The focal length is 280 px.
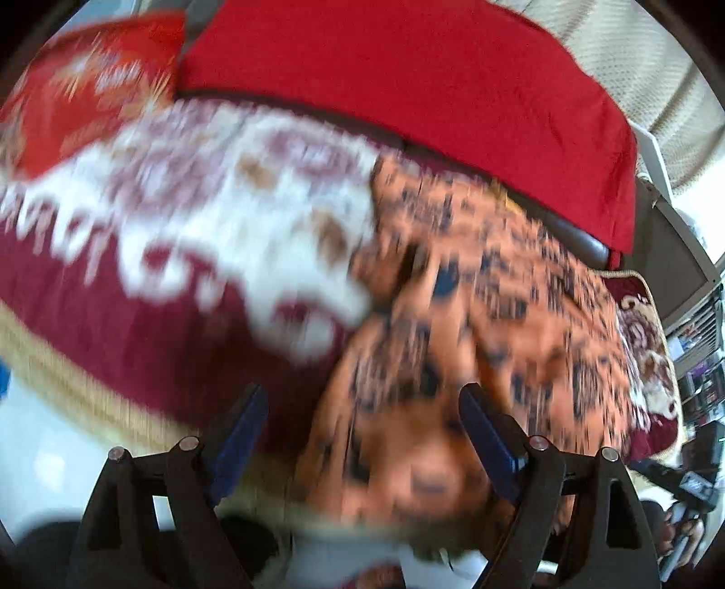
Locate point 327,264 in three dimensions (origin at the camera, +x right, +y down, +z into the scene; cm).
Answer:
(-2.5, -3.6, 21.0)

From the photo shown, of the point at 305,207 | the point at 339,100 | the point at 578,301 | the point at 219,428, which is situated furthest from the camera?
the point at 339,100

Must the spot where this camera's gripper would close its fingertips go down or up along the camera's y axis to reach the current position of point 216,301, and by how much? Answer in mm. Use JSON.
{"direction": "up", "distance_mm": 41}

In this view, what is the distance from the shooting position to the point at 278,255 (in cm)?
19.1

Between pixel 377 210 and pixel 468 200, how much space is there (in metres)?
0.12

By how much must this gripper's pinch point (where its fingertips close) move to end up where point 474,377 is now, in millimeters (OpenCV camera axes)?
(68, 4, 22)

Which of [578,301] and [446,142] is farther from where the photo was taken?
[446,142]

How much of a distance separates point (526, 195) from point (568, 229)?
0.500 feet

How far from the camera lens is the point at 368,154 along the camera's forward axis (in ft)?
1.12

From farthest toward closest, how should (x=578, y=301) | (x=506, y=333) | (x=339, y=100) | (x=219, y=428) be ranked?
1. (x=339, y=100)
2. (x=578, y=301)
3. (x=506, y=333)
4. (x=219, y=428)

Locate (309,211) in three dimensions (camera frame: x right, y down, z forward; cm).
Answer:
(-4.4, -8.7, 22.9)

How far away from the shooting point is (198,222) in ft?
0.57

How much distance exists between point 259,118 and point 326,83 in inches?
7.06

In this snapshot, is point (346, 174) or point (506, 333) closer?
point (506, 333)

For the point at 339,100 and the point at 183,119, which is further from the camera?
the point at 339,100

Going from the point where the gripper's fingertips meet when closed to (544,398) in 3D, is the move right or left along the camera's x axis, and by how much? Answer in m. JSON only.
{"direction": "right", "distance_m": 0.137}

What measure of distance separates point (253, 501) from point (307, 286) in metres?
0.14

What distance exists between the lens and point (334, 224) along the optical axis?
0.778 ft

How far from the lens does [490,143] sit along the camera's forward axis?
0.43 meters

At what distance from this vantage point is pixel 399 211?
0.24 metres

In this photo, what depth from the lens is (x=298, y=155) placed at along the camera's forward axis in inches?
10.56

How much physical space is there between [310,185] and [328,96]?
11.27 inches

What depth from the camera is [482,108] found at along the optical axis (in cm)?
39.8

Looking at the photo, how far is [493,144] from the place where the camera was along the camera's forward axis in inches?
16.82

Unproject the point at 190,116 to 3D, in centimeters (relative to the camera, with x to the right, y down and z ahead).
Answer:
(-23.6, -27.2, 26.3)

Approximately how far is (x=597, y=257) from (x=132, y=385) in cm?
88.1

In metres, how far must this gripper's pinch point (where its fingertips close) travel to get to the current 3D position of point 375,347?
0.04
